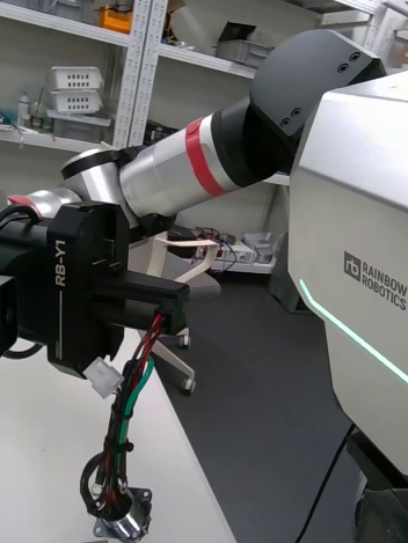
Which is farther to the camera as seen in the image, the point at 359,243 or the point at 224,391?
the point at 224,391

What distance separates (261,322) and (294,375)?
0.636 m

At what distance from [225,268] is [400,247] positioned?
3.440m

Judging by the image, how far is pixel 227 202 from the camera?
3801mm

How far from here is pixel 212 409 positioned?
2.138 m

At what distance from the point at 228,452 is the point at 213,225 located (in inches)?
88.73

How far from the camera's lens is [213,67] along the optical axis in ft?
9.267

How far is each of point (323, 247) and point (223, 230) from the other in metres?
3.561

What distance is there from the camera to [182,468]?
2.091 feet

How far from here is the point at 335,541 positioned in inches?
62.19

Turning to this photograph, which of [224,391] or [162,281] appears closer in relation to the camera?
[162,281]

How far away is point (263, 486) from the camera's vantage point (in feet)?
5.729

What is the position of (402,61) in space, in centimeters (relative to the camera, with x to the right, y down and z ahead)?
(126.7, -133.9, 309.0)

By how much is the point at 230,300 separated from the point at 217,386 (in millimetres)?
1144

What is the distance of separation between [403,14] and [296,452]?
272.3 centimetres

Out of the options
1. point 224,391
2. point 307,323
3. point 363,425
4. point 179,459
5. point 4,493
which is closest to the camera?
point 363,425

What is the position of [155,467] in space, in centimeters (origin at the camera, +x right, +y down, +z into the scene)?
(-6.8, 28.0, 62.7)

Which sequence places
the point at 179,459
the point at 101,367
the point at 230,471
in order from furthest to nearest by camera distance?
the point at 230,471, the point at 179,459, the point at 101,367

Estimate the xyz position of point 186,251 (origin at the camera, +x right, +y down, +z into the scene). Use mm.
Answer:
(-104, -107, 2598)

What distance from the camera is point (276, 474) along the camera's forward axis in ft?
5.999

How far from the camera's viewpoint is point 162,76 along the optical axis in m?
3.061

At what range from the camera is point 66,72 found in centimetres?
267.6

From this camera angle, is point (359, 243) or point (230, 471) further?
point (230, 471)
